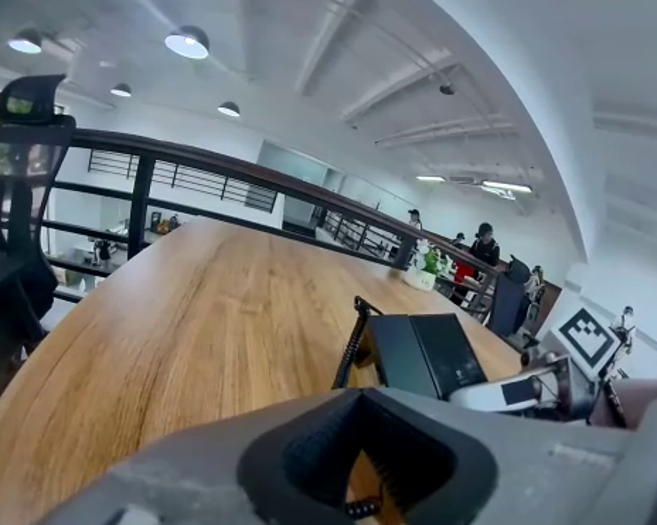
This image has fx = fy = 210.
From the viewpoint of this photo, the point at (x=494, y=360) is 41.7 centimeters away.
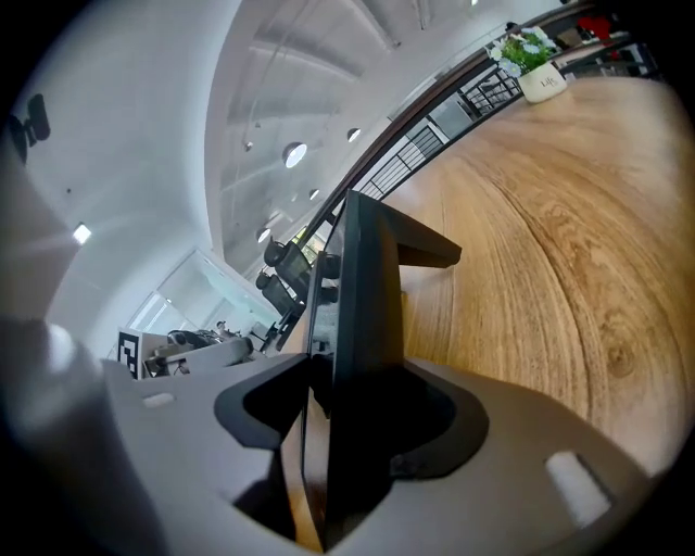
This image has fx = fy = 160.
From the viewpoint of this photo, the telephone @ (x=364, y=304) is 7.2 centimeters away.
